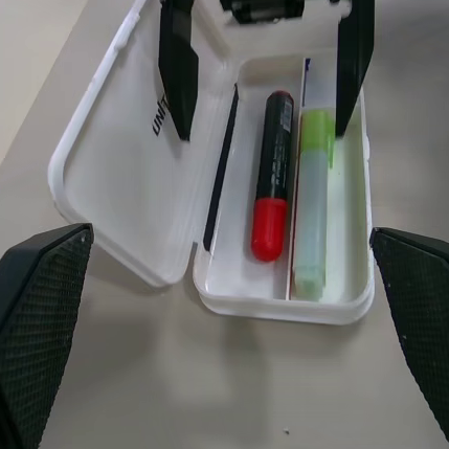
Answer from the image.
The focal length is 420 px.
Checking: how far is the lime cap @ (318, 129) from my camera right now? Seen from the camera, the lime cap @ (318, 129) lies at a depth of 25.0 centimeters.
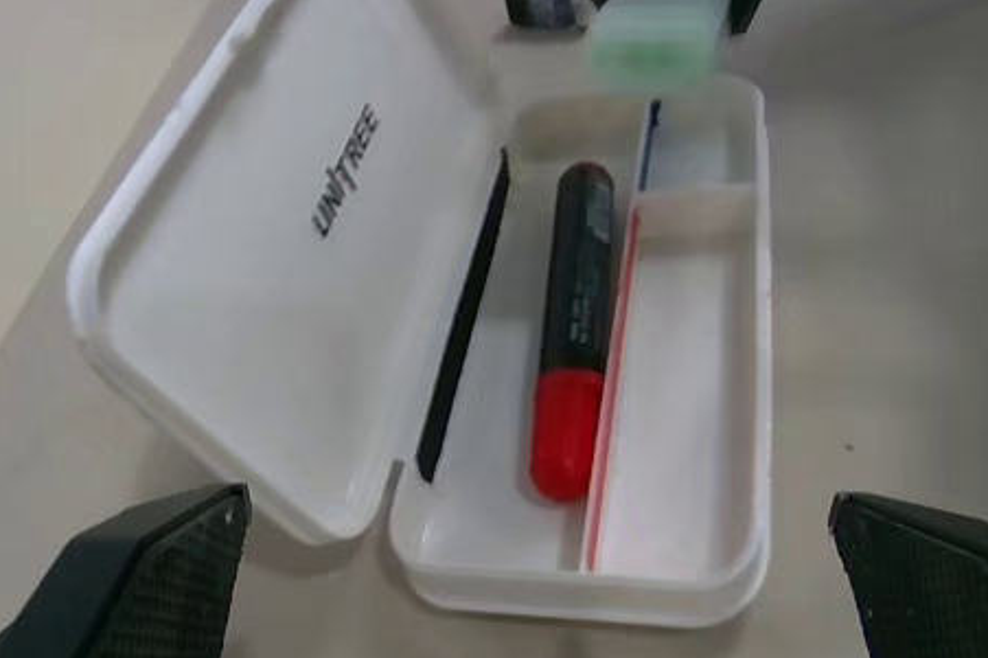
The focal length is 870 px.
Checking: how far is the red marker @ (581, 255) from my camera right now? Seen from the camera, the red marker @ (581, 255) lies at a depth of 25.4 centimeters.
